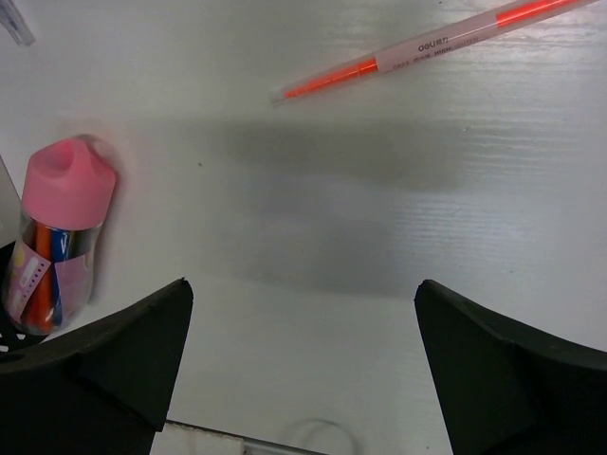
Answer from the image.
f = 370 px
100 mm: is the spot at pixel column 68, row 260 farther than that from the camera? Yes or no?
Yes.
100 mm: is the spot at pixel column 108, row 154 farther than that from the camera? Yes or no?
Yes.
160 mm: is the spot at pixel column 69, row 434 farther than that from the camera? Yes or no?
No.
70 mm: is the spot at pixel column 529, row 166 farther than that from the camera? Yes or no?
Yes.
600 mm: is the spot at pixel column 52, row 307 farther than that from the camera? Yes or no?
No.
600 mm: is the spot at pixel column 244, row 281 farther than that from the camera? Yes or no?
No.
